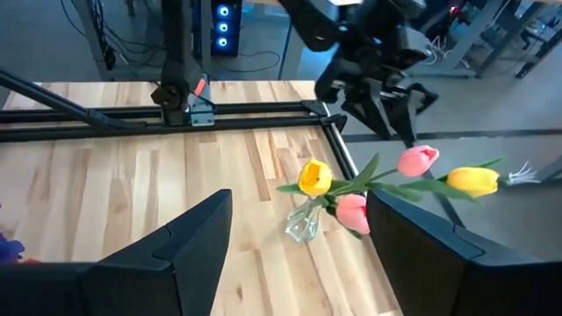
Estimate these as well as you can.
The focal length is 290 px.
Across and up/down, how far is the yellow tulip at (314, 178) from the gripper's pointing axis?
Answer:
right: 24 millimeters, down: 63 millimeters
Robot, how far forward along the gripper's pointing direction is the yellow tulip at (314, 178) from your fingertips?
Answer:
157 millimeters
